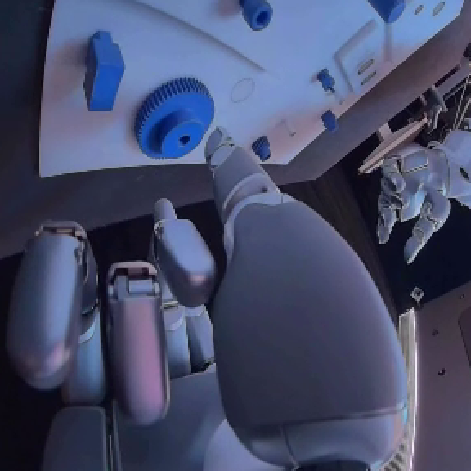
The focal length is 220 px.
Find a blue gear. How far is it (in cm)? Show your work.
Position in the image: (175, 120)
Endpoints: (154, 157), (194, 78)
Size in the image = √((194 - 154)² + (157 - 78)²) = 89 px
True size ≈ 5.4 cm
Depth = focal length × true size / size in the image = 220 × 5.4 / 89 = 13.3 cm
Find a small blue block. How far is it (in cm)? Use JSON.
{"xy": [105, 71], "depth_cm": 6.9}
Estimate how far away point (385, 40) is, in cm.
16.3
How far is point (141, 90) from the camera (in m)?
0.116
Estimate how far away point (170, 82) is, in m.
0.121
